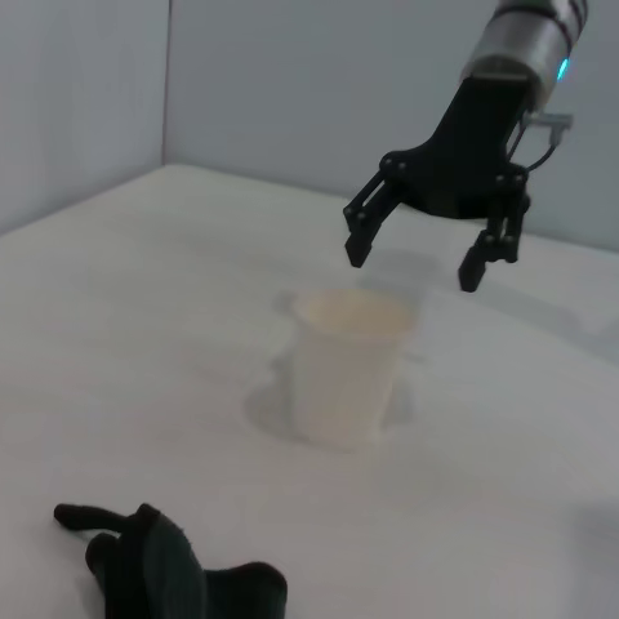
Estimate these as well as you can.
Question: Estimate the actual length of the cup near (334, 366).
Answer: I'd guess 0.095 m.

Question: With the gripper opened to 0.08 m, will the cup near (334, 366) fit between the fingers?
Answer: Yes.

